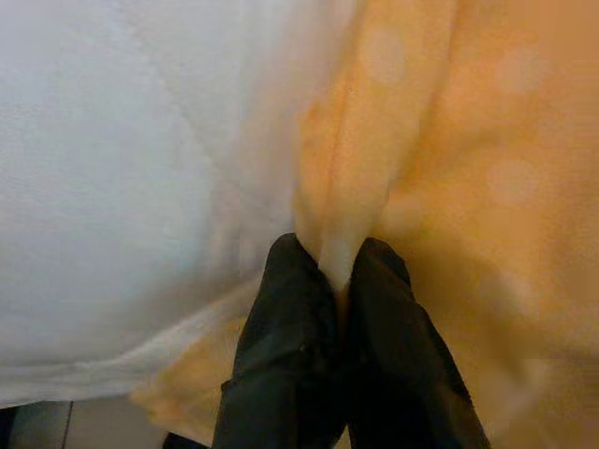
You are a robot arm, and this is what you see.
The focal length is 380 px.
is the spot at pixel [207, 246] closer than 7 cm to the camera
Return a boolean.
false

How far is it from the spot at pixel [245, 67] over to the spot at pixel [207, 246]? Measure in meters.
Best guess: 0.044 m.

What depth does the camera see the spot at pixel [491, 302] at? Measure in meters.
Looks like 0.091 m.

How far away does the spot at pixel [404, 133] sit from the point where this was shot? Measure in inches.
Depth: 2.8 in.

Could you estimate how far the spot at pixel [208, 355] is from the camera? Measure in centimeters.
Roughly 11.8 cm from the viewpoint.

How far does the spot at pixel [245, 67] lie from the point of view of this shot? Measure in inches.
3.1 in or so.

